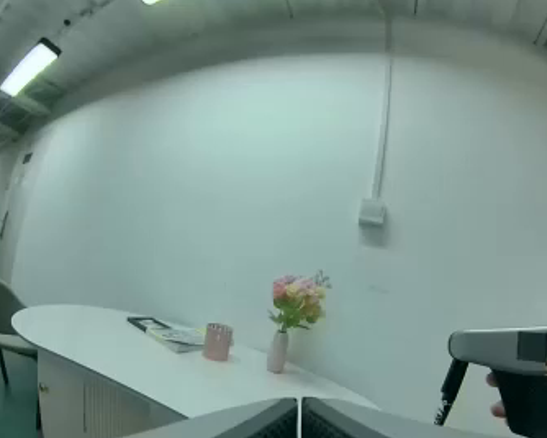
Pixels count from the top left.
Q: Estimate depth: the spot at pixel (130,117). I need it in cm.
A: 168.3 centimeters or so.
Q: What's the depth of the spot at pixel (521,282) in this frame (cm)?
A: It's 61.8 centimeters away.
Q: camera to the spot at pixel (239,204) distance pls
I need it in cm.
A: Depth: 109.8 centimeters.
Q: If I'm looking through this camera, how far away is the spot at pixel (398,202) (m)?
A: Estimated at 0.870 meters.
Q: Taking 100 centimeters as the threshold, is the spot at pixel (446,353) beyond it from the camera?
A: no
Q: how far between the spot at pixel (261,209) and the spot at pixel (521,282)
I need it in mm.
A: Somewhere around 1058 millimeters.
